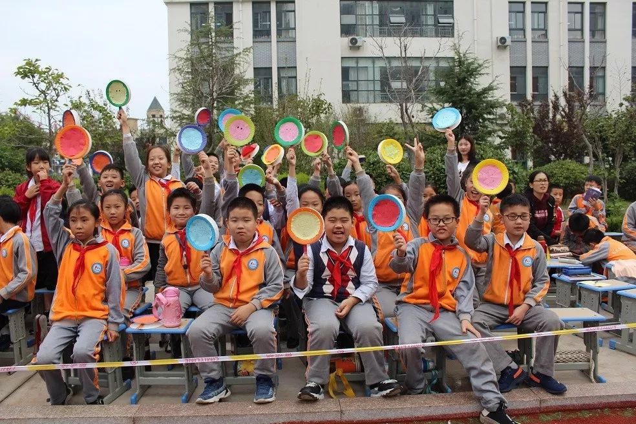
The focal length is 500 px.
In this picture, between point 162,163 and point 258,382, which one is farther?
point 162,163

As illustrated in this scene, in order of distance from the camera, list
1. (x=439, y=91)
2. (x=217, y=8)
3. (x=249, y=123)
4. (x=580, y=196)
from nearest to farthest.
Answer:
1. (x=249, y=123)
2. (x=580, y=196)
3. (x=439, y=91)
4. (x=217, y=8)

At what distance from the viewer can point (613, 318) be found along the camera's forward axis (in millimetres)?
5250

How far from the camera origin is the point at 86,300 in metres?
3.91

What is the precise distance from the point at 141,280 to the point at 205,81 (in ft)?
49.6

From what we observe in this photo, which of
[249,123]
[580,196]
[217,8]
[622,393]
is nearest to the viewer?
[622,393]

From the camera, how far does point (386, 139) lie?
538 centimetres

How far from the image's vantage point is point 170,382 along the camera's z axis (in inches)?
153

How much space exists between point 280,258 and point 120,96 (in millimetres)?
2454

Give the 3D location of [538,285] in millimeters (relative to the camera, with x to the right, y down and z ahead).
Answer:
(1777, 591, 4039)

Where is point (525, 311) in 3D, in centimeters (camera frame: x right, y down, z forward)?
(162, 77, 391)

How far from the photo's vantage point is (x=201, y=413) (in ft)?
11.6

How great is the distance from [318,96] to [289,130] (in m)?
13.2

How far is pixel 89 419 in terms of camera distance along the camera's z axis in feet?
11.5

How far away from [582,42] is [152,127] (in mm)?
22204

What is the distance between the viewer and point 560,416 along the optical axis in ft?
11.7

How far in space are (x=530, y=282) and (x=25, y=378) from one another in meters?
4.31

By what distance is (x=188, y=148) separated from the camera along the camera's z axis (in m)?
5.09

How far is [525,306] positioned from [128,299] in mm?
3326

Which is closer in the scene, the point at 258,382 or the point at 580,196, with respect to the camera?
the point at 258,382

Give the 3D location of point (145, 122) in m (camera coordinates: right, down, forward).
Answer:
(-8.02, -4.15, 23.28)

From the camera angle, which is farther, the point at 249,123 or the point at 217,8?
the point at 217,8

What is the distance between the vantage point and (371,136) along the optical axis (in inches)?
762
